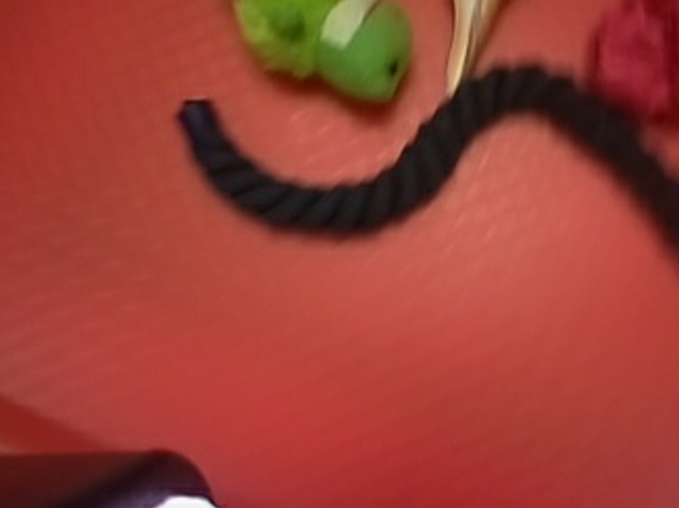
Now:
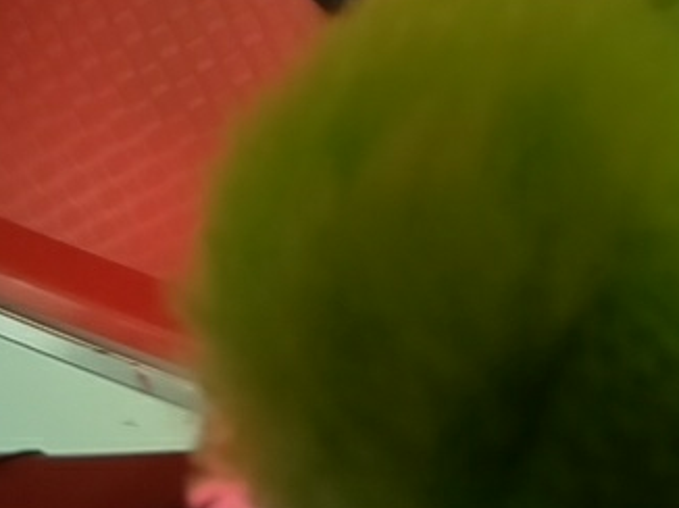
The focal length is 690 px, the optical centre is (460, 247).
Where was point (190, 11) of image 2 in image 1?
[101, 180]
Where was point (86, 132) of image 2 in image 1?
[2, 277]
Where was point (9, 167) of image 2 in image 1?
out of view
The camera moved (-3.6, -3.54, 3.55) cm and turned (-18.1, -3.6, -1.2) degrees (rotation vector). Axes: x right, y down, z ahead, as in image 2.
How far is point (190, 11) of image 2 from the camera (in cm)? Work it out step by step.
Same point in image 1: (101, 180)
Lens distortion: too large to triangulate
Depth by eye ≈ 20.9 cm
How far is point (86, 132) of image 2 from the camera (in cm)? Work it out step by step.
Same point in image 1: (2, 277)
Lens distortion: too large to triangulate
Depth by eye ≈ 22.0 cm
